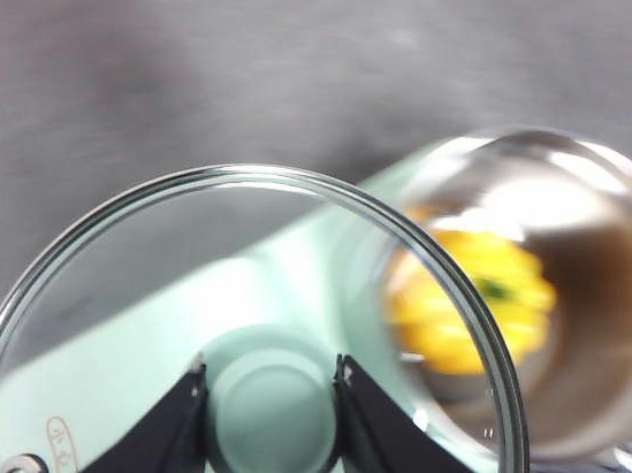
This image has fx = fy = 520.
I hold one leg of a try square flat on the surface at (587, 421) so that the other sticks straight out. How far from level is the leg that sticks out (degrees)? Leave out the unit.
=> 50
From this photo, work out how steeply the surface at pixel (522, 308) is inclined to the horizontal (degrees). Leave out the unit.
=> 9
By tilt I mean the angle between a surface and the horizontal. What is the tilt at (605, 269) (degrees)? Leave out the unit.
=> 42
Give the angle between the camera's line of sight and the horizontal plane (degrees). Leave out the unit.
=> 73
